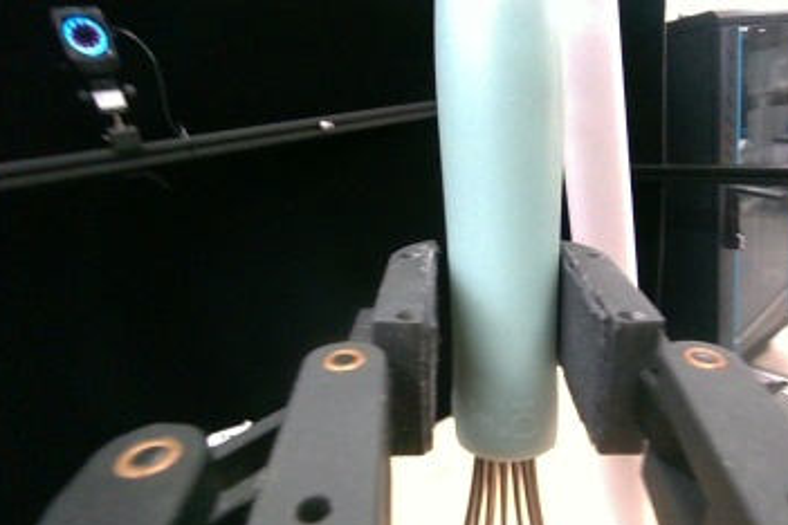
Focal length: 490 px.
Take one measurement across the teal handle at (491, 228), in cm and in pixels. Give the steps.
Physical size ≈ 2.1 cm
Edges: (447, 231), (557, 226)
Apparent size = sqrt((557 - 447)^2 + (231 - 226)^2) = 110 px
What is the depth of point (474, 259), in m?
0.093
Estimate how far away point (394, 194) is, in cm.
123.6
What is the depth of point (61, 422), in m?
0.937
